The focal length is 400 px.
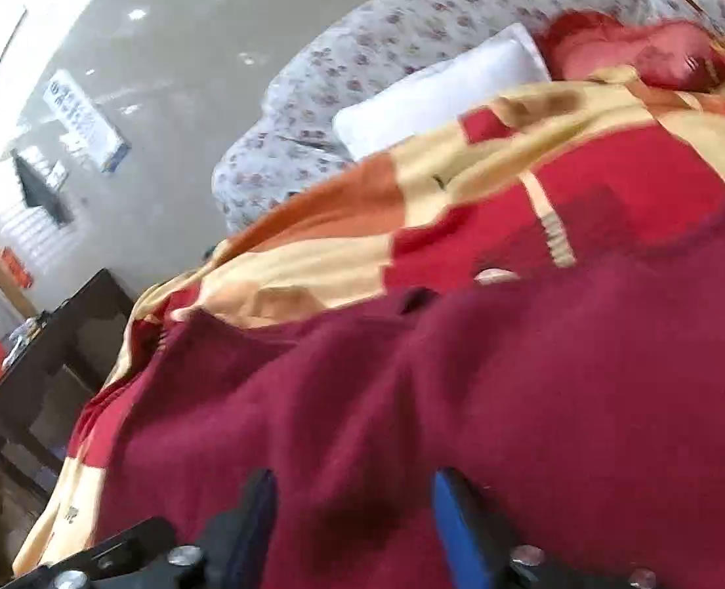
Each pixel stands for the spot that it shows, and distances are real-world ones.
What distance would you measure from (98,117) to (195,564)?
1642 mm

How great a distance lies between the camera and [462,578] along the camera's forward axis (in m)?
0.072

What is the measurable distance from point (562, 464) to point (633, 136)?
26.4 cm

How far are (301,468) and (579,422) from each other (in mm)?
89

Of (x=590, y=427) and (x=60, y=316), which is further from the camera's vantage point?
(x=60, y=316)

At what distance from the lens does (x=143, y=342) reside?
0.511 m

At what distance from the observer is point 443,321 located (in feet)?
0.456

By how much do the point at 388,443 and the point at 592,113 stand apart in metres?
0.331

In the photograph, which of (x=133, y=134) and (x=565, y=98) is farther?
(x=133, y=134)

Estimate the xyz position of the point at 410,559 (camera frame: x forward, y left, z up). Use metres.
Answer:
(0.098, -0.015, -0.076)

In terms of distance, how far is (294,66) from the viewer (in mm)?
795

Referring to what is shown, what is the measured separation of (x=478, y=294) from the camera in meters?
0.146

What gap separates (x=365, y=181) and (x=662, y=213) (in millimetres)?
299

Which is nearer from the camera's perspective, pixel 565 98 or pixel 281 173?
pixel 565 98

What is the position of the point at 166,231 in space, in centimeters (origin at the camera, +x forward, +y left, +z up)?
(140.2, 73.3, 26.5)

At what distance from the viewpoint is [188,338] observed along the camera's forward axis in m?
0.212

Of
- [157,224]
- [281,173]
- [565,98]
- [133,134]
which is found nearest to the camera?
[565,98]

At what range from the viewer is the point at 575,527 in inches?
3.15

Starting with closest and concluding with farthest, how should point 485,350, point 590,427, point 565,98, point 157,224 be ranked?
point 590,427 → point 485,350 → point 565,98 → point 157,224

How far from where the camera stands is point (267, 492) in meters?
0.100

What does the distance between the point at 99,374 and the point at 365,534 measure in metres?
2.467

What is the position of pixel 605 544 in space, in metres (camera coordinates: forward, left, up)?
(0.073, -0.062, -0.059)

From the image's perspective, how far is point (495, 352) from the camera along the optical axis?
127mm
